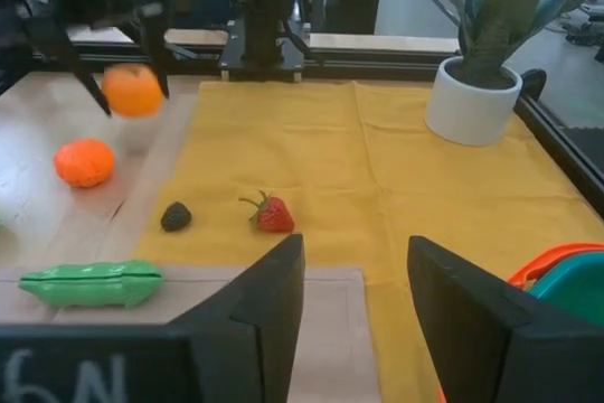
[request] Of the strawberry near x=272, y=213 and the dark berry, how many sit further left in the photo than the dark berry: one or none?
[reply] none
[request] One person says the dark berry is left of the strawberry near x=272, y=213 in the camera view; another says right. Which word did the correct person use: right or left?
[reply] left
